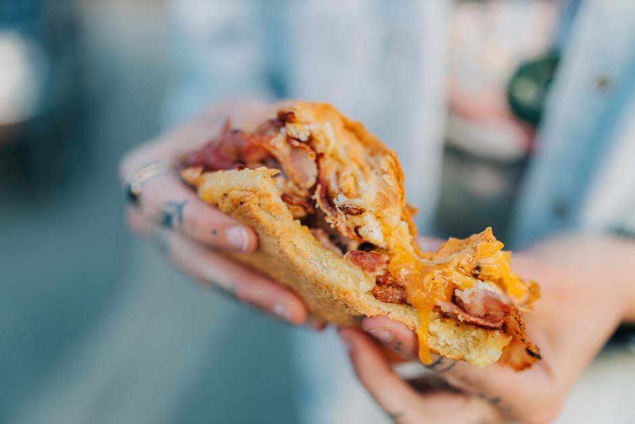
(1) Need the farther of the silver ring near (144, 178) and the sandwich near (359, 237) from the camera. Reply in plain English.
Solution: Between the silver ring near (144, 178) and the sandwich near (359, 237), the one lying at greater depth is the silver ring.
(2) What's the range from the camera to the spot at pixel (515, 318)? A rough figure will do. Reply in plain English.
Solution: The distance between the lens and the spot at pixel (515, 318) is 202 mm.
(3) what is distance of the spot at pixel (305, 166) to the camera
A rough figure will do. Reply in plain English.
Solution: Seen from the camera, the spot at pixel (305, 166) lies at a depth of 220 mm.
